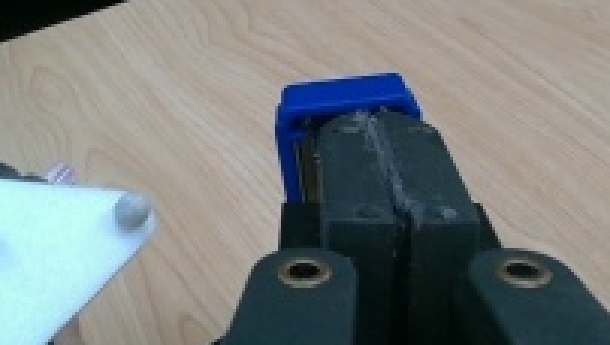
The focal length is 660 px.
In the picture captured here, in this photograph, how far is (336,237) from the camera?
8.0cm

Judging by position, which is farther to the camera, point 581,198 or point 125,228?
point 581,198

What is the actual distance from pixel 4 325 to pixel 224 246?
0.598 ft

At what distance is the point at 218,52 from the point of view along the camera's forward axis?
382 mm

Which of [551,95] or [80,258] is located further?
[551,95]

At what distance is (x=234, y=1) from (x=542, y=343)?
0.397m

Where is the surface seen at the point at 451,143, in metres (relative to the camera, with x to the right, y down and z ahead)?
(0.068, -0.014, 0.304)

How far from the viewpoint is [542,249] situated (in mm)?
253

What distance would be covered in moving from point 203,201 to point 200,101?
76 mm

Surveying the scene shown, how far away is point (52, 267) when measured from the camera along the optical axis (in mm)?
96

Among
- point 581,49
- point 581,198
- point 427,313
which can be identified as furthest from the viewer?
point 581,49

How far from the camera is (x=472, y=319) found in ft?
0.235

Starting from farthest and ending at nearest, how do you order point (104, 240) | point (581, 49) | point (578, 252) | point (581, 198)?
point (581, 49) → point (581, 198) → point (578, 252) → point (104, 240)

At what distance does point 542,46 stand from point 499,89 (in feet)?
0.157

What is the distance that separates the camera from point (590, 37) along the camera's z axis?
359mm

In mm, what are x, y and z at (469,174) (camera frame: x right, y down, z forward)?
(73, 0, 288)

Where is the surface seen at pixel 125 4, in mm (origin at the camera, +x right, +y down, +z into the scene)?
(-120, -113, 439)

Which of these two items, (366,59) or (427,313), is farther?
(366,59)

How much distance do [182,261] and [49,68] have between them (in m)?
0.186

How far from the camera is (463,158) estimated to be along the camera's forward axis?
0.295 m

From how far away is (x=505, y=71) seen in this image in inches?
13.47

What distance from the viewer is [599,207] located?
26.6 centimetres

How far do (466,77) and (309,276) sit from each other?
290 mm
